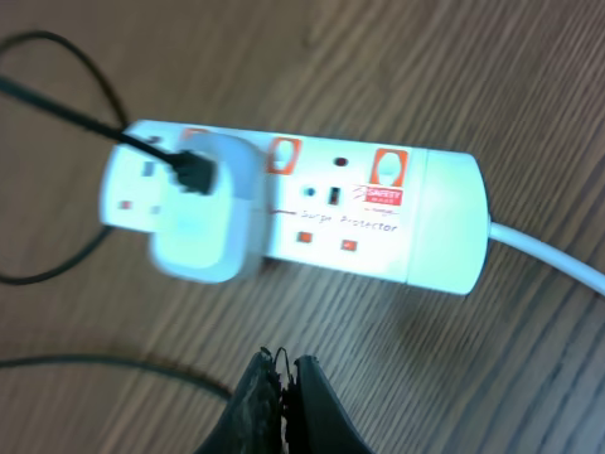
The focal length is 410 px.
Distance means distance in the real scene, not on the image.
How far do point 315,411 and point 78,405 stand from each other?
0.850 feet

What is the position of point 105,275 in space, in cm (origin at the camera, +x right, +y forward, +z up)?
(-12.8, 26.2, -3.2)

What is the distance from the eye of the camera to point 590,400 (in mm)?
188

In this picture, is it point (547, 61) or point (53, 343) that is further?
point (53, 343)

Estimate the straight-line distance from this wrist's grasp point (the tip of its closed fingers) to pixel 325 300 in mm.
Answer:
129

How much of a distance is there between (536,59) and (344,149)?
0.11 meters

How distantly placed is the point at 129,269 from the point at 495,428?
0.733 ft

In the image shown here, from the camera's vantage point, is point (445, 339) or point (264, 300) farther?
point (264, 300)

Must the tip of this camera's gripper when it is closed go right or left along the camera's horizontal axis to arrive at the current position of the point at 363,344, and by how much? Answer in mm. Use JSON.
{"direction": "right", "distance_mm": 34}

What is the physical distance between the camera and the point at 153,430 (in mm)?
245

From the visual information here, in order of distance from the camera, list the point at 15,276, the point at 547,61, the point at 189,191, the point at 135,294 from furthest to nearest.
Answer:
the point at 15,276
the point at 135,294
the point at 547,61
the point at 189,191

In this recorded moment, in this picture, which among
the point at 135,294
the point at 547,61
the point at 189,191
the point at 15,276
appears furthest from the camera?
the point at 15,276

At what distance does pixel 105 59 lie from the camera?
27.5cm

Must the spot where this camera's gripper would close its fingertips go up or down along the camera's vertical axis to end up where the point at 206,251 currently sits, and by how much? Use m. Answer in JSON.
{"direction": "up", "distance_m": 0.023}

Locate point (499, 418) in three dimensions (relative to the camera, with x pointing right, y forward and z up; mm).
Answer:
(95, 197, -92)

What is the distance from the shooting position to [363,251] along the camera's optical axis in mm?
195

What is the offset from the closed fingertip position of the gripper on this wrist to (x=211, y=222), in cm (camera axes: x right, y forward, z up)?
(-3.9, 8.5, 3.6)

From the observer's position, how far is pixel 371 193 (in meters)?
0.19

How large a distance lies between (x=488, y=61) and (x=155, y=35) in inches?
8.05

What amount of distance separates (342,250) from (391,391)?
0.08m

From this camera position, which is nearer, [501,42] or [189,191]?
[189,191]

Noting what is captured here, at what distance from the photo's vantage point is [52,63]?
0.29 m

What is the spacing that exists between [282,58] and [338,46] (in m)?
0.03

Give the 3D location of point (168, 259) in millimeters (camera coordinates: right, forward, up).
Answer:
(-63, 190, -15)

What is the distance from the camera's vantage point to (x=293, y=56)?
23.9cm

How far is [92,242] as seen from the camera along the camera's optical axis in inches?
10.50

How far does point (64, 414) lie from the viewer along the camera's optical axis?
0.26 m
